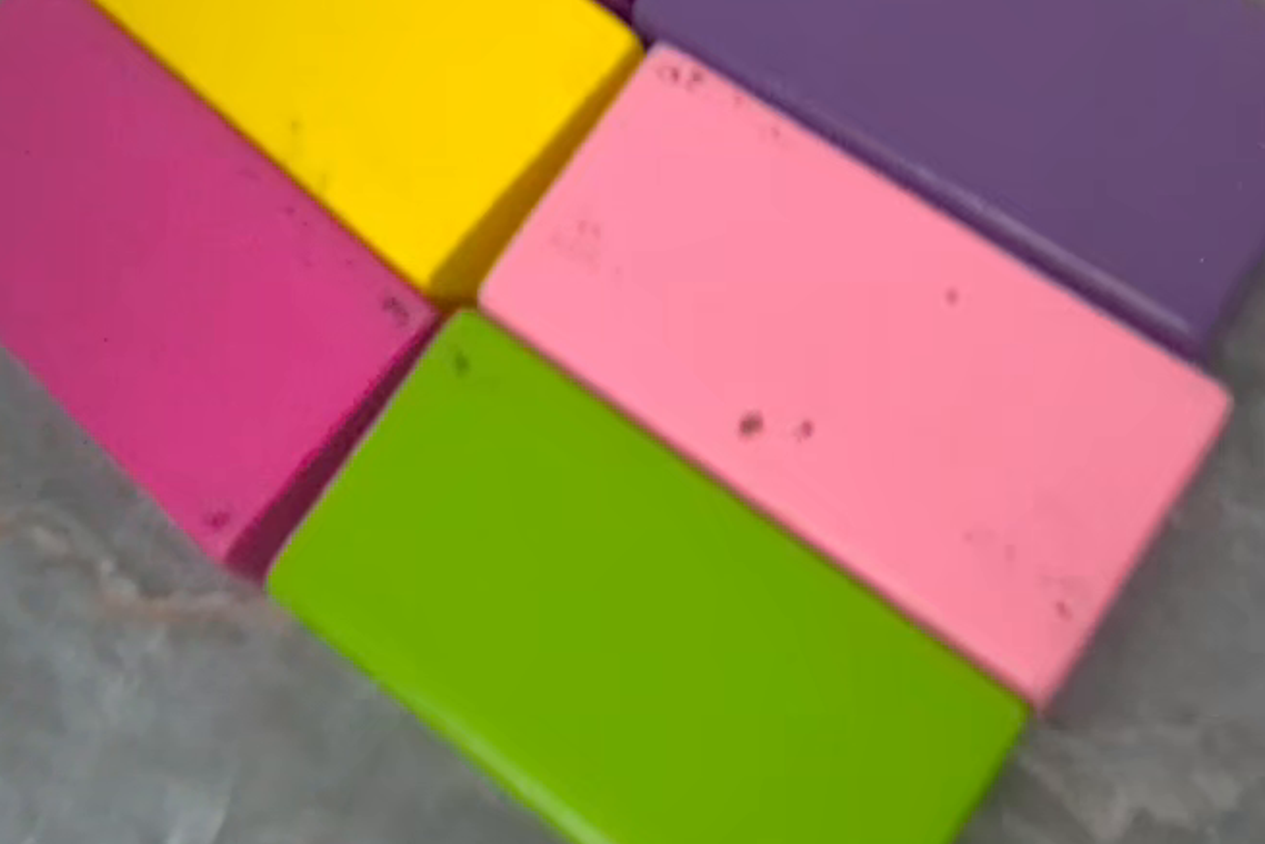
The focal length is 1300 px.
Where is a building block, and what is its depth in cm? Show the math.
Pixel: (860, 360)
Opposite edges: (564, 169), (1141, 553)
Span in pixels = sqrt((1141 - 564)^2 + (553 - 169)^2) = 693 px
Actual span ≈ 6.0 cm
Depth = focal length * actual span / span in pixels = 1300 * 6.0 / 693 = 11.3 cm
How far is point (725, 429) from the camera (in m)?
0.110
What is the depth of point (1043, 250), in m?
0.110
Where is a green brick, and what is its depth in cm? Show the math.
Pixel: (651, 659)
Opposite edges: (541, 816), (759, 514)
Span in pixels = sqrt((759 - 541)^2 + (816 - 514)^2) = 372 px
Actual span ≈ 2.9 cm
Depth = focal length * actual span / span in pixels = 1300 * 2.9 / 372 = 10.1 cm
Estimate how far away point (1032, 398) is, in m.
0.107
